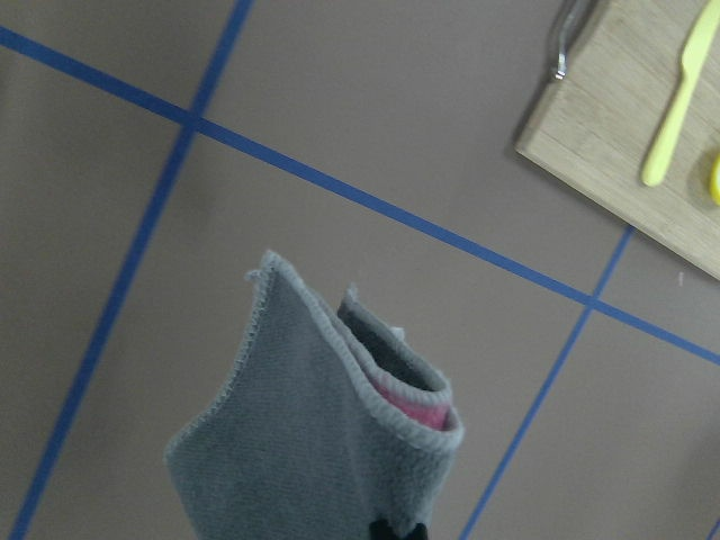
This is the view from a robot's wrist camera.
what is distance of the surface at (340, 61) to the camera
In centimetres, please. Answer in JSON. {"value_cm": 36.8}
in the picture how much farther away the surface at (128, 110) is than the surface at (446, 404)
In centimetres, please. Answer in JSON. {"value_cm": 19.2}
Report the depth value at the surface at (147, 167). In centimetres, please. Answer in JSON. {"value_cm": 34.8}
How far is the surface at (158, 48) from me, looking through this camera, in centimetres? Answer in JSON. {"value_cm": 33.0}
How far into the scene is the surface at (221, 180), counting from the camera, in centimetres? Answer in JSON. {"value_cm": 36.5}
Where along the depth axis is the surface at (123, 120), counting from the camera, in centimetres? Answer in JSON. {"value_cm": 33.5}
